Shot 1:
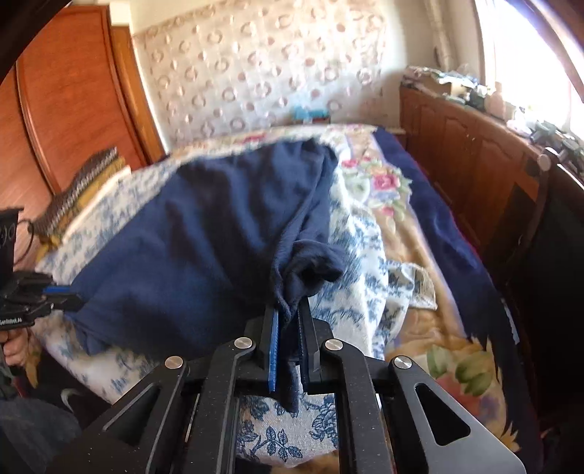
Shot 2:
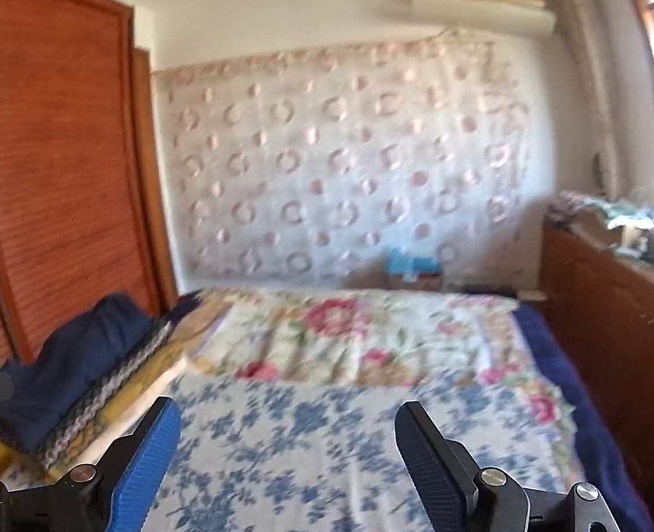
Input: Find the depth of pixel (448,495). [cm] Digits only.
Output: 7.3
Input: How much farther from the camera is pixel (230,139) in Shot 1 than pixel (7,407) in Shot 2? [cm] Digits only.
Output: 105.0
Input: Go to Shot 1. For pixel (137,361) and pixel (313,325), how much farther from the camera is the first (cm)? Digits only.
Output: 4.7
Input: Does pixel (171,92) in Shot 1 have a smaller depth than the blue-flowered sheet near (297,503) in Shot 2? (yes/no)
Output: no
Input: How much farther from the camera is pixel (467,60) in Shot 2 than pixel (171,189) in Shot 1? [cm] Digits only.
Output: 141.0
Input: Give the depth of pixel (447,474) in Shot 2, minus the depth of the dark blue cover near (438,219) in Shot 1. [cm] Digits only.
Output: -46.8
